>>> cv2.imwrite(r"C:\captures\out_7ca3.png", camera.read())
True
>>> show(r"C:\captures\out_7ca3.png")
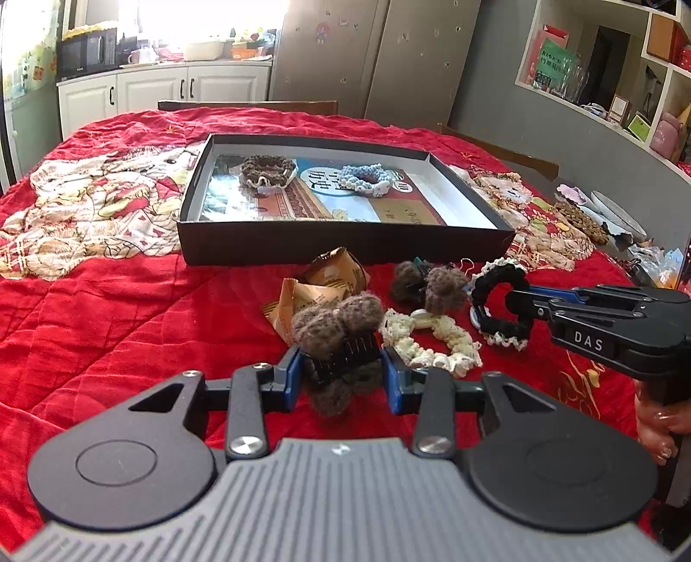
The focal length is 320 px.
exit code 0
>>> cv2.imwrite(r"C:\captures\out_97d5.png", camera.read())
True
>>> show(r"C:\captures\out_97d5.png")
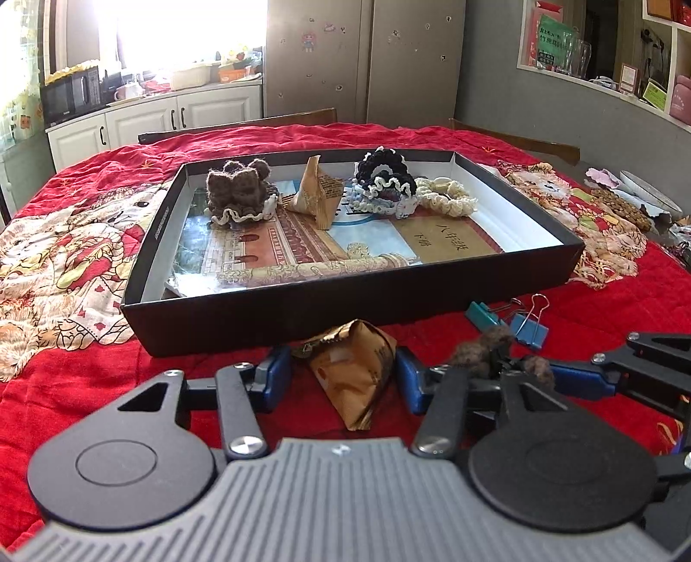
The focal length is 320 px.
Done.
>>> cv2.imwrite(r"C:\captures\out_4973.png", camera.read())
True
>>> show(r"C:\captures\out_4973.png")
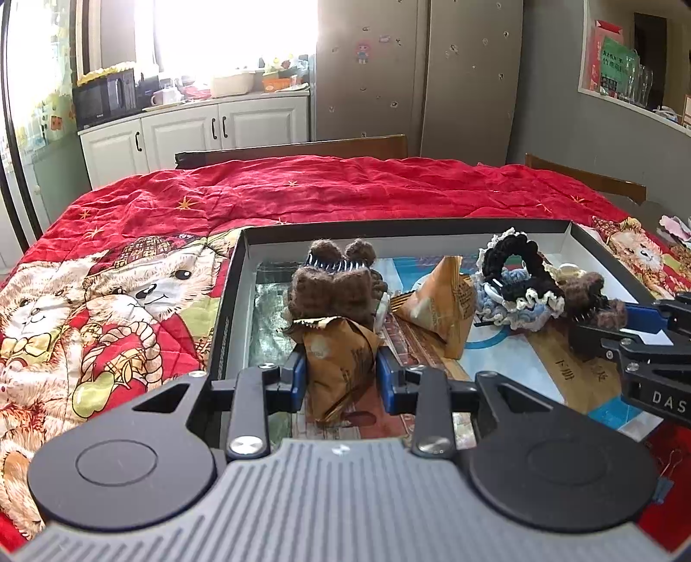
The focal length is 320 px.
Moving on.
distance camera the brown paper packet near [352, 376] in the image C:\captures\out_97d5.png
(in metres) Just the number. 0.127
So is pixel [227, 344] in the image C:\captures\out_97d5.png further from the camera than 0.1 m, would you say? yep
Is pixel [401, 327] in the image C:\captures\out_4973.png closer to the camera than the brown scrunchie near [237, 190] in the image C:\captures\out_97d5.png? yep
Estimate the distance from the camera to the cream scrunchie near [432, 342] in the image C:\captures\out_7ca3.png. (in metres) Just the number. 0.218
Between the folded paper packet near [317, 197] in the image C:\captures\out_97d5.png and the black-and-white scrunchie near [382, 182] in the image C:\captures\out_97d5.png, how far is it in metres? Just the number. 0.053
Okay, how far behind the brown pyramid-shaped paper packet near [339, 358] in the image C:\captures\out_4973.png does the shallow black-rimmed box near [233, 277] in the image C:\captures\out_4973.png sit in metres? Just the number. 0.067
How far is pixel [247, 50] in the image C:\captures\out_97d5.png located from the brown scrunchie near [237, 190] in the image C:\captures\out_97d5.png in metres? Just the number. 1.756
